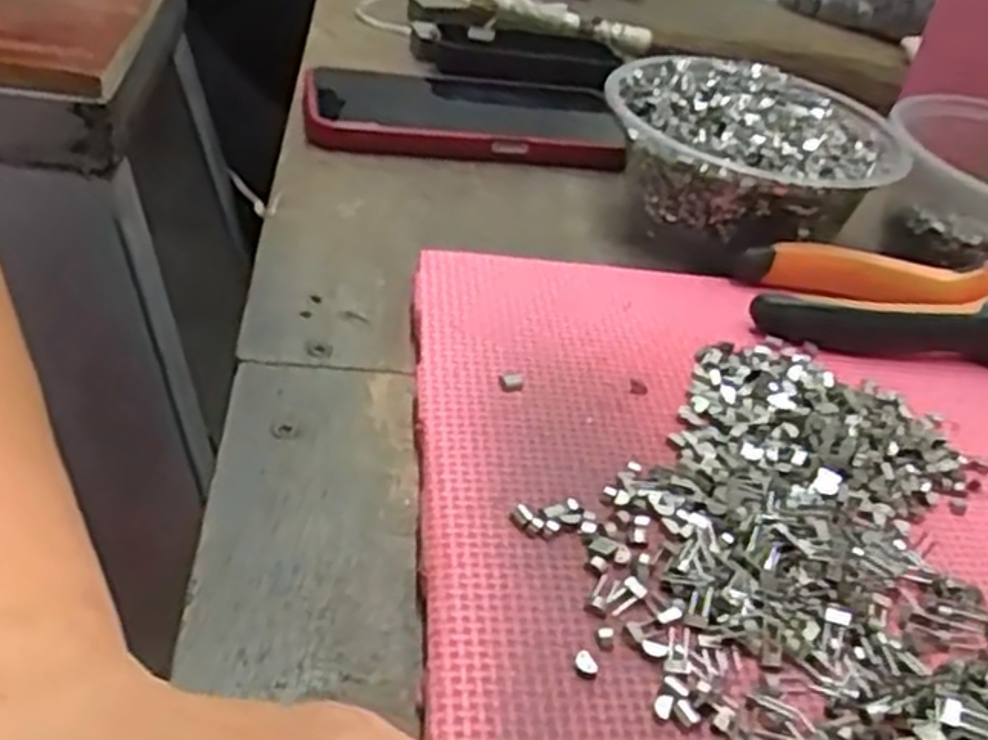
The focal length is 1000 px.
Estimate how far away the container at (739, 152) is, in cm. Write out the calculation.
Edges: (619, 122), (912, 162)
Actual size ≈ 13.7 cm
Size in pixels = sqrt((912 - 619)^2 + (162 - 122)^2) = 296 px
Depth = focal length * actual size / size in pixels = 1000 * 13.7 / 296 = 46.3 cm
